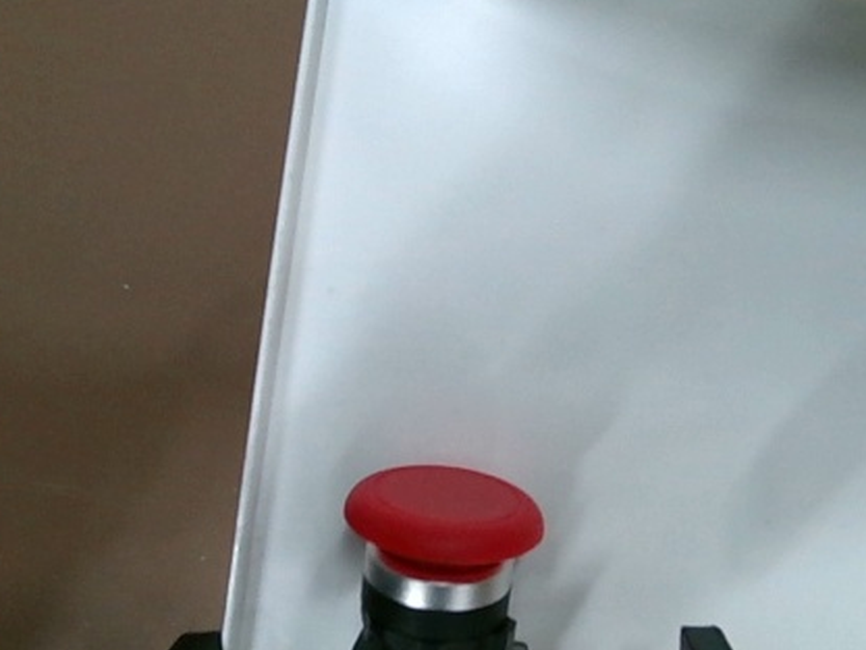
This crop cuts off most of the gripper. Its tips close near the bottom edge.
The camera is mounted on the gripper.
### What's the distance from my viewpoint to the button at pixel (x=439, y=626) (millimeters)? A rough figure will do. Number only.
192

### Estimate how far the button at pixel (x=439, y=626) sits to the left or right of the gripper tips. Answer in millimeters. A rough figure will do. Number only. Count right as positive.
-5

